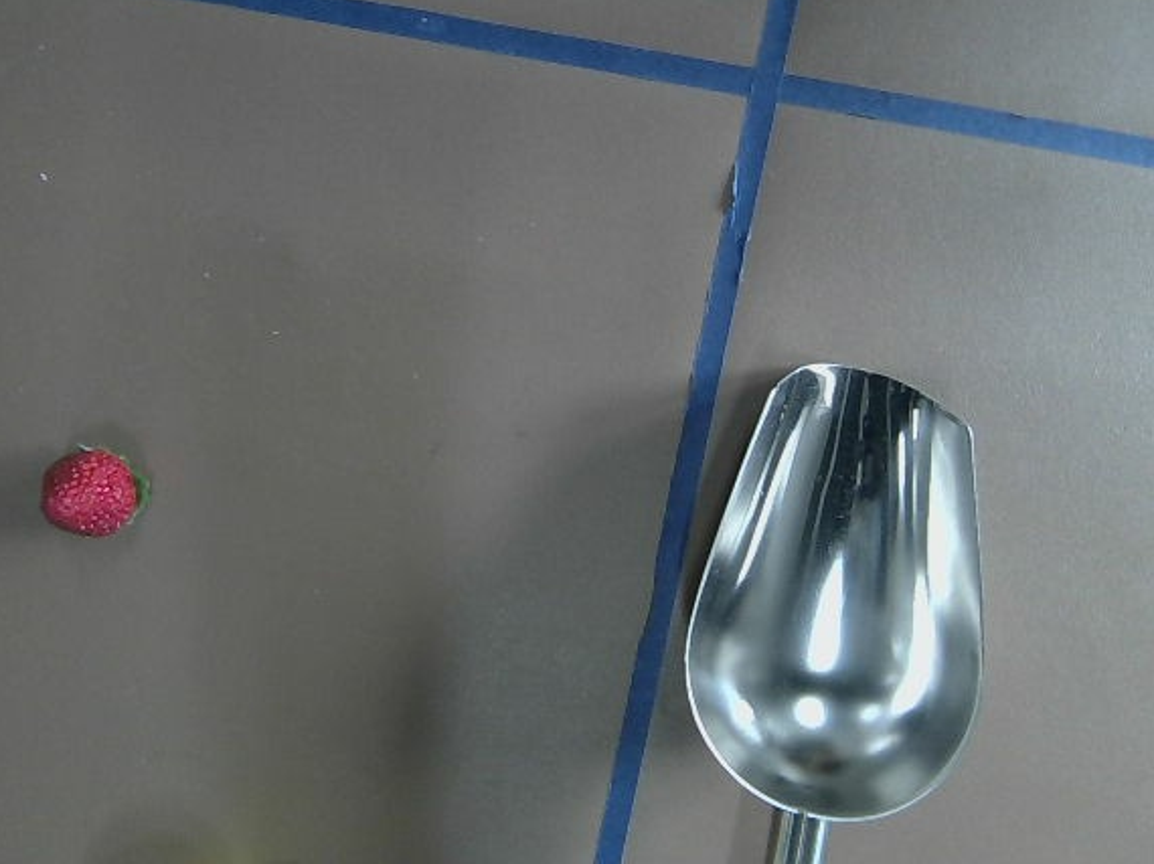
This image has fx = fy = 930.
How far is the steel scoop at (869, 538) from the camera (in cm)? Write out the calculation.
Physical span ≈ 15.2 cm
Edge pixels: (788, 816), (913, 389)
Span in the image = √((913 − 788)² + (816 − 389)²) = 445 px
Depth = focal length × physical span ÷ span in the image = 930 × 15.2 ÷ 445 = 31.8 cm
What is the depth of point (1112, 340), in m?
0.334
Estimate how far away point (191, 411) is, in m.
0.347
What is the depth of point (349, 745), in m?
0.357
